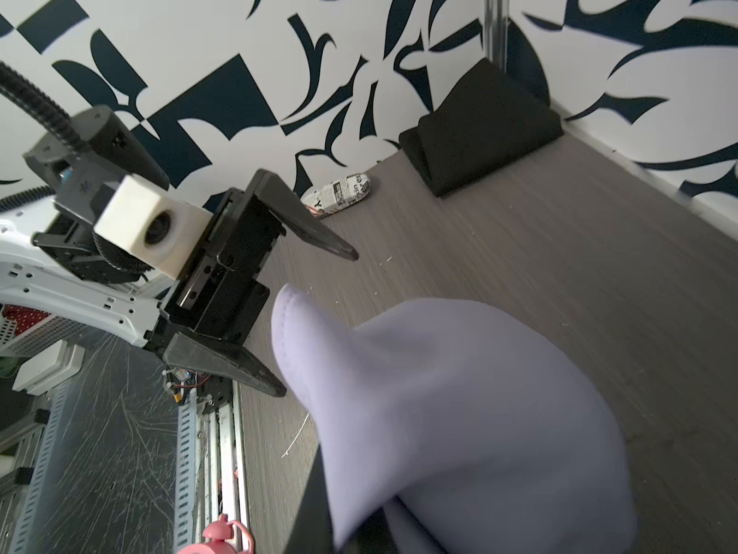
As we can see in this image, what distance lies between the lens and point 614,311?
0.414m

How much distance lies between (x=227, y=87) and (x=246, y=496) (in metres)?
0.651

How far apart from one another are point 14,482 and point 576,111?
4.189 ft

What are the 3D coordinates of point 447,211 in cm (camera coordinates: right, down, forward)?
(13.7, -11.1, 57.6)

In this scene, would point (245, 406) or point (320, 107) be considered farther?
point (320, 107)

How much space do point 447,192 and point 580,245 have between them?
226 mm

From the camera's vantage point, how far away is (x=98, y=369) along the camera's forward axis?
676 mm

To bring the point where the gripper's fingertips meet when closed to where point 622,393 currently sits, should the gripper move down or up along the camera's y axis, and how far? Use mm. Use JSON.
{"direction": "down", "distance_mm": 70}

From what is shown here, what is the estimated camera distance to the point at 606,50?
49.6cm

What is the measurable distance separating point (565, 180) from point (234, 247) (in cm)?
53.3

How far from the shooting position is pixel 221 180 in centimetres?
67.3

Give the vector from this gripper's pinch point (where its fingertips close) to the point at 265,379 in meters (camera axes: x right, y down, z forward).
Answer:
(-0.057, 0.010, 0.099)

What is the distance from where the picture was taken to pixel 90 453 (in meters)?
0.561

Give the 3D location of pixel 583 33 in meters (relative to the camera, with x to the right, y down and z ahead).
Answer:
(0.328, -0.352, 0.516)

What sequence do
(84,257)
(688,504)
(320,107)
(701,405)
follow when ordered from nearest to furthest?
(84,257)
(688,504)
(701,405)
(320,107)

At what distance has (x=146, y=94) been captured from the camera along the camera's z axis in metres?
0.521

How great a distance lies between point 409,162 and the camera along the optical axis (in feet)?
2.206

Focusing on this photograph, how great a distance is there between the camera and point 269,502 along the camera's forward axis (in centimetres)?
42.1

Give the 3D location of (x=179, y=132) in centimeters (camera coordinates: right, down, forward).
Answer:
(-37.3, -26.5, 58.0)

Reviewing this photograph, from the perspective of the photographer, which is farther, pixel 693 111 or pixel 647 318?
pixel 693 111

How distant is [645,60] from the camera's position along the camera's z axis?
1.497 feet

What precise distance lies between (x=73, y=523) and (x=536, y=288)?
2.790 ft

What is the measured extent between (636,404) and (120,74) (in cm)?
84.7

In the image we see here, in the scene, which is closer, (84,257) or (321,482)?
(321,482)

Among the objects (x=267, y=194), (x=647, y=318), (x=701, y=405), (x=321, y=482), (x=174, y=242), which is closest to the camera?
(x=321, y=482)

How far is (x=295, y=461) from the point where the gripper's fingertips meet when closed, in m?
0.408

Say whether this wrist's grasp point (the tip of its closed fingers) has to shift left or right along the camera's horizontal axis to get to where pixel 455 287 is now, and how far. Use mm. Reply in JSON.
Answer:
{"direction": "right", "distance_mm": 142}
